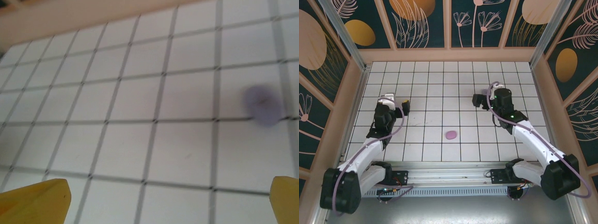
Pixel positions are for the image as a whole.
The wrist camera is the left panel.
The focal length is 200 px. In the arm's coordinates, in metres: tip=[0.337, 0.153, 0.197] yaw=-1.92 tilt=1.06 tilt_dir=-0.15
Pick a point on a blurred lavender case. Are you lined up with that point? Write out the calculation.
Blurred lavender case: pixel (263, 105)
Where the gripper would land if lowered vertically: (222, 219)
Offset right in the image ~ 0.076 m
Offset up in the image ~ 0.129 m
Image right, in the arm's axes = (cos(yaw), sin(yaw)) = (cos(-1.92), sin(-1.92)) = (-0.342, -0.940)
Image up, in the arm's axes = (-sin(yaw), cos(yaw)) = (0.940, -0.342)
Move = offset right * image right + offset up * image up = 0.076 * (-0.342, -0.940) + 0.129 * (0.940, -0.342) = (0.095, -0.116) m
Goal = tip + move = (0.337, 0.153) + (0.095, -0.116) = (0.432, 0.037) m
Distance to move = sqrt(0.095**2 + (-0.116)**2) = 0.150 m
Lined up (within 0.02 m)? 0.150 >= 0.02, so no
